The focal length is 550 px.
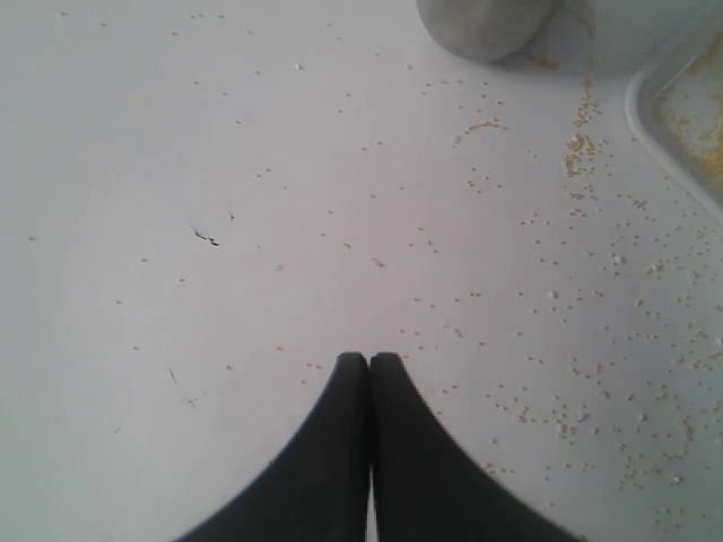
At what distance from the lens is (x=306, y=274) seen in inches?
11.27

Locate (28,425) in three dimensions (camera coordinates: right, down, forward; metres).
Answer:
(-0.157, 0.085, 0.267)

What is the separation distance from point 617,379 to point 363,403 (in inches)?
9.34

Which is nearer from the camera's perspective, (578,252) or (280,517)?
(280,517)

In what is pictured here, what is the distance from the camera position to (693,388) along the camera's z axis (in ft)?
0.95

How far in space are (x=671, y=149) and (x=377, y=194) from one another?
0.16 meters

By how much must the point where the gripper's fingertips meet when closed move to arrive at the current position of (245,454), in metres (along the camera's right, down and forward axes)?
(-0.057, 0.069, 0.150)

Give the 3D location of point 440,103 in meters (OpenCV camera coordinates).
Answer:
(0.044, -0.078, 0.306)

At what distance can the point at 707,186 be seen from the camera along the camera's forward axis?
0.30 meters

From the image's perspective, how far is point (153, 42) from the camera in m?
0.30

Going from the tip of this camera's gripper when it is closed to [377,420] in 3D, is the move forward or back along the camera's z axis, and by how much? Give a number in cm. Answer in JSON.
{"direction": "back", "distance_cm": 3.0}

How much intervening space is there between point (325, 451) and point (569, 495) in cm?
24.4

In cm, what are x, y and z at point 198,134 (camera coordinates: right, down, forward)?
(-8.6, -5.9, 29.6)

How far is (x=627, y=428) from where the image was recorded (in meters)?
0.28

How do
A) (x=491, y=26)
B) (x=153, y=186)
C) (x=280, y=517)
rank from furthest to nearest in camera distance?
(x=153, y=186) → (x=491, y=26) → (x=280, y=517)

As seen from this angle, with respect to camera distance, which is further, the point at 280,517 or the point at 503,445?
the point at 503,445

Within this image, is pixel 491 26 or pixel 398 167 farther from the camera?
pixel 398 167

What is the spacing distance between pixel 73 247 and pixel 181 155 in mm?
71

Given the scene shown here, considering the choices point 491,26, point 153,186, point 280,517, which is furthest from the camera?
point 153,186

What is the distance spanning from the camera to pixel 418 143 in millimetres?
302

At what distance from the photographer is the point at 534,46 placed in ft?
1.03

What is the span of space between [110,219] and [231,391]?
107mm

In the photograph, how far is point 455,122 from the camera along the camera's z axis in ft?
1.00

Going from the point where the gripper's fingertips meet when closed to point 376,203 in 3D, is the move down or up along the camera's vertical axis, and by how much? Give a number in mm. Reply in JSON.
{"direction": "up", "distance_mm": 54}

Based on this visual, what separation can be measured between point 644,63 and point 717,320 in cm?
14.5

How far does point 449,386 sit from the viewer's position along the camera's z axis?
0.28 meters

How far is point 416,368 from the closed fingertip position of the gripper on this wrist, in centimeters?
16.7
